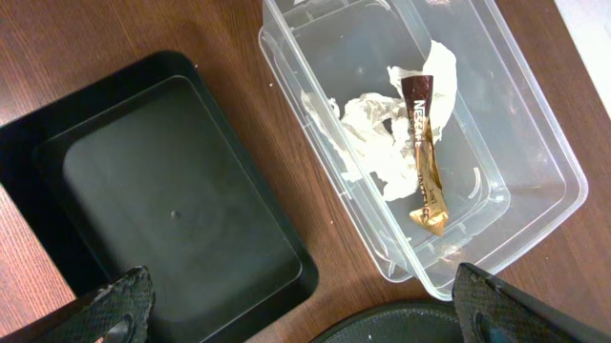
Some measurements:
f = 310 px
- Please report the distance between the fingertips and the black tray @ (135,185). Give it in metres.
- 0.275 m
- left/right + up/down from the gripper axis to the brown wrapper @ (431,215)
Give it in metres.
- 0.137 m right, then 0.119 m down
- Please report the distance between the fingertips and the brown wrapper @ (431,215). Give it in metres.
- 0.279 m
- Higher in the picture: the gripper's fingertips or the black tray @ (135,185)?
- the black tray @ (135,185)
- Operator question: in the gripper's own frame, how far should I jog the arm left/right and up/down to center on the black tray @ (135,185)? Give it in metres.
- 0.172 m left, then 0.075 m down
